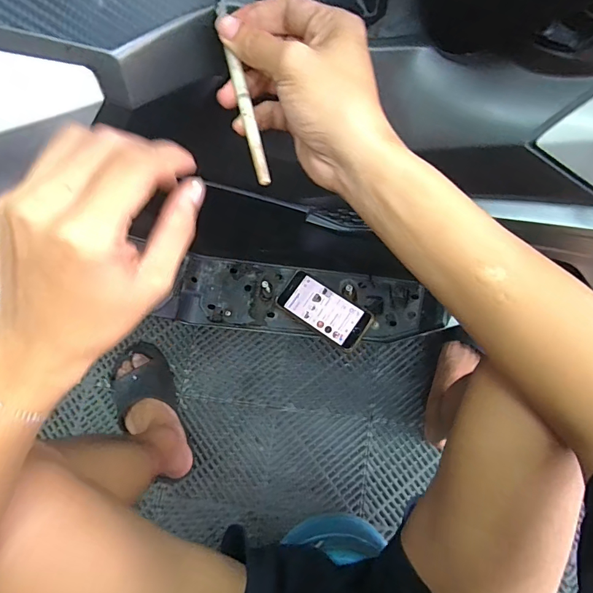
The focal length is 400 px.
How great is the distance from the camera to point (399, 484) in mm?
764

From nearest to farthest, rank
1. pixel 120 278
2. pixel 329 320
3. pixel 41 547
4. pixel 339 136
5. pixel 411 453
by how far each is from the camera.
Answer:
pixel 120 278 < pixel 339 136 < pixel 41 547 < pixel 329 320 < pixel 411 453

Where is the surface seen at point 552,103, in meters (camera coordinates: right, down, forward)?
(0.190, -0.143, 0.289)

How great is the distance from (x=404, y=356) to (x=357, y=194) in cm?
63.6

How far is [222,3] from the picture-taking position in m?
0.278

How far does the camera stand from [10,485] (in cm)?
26.4

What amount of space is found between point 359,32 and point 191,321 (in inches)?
17.38

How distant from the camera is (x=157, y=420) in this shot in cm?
74.2

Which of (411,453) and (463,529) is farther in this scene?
(411,453)

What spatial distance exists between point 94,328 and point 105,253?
0.166ft

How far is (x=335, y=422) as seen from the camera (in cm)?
80.2

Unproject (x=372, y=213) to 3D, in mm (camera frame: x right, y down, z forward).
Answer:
(49, -53, 256)

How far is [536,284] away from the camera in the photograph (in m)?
0.229

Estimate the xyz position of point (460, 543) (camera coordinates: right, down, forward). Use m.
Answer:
(0.151, 0.227, 0.347)

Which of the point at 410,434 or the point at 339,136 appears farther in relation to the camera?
the point at 410,434

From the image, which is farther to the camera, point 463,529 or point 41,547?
point 463,529

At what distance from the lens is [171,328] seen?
87.2 cm

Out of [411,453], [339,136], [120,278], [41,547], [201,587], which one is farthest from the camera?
[411,453]

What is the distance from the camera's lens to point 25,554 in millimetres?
292

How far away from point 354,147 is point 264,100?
0.293ft

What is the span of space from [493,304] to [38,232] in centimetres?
24.7

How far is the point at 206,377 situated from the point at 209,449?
14.6 centimetres

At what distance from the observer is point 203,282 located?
621 millimetres
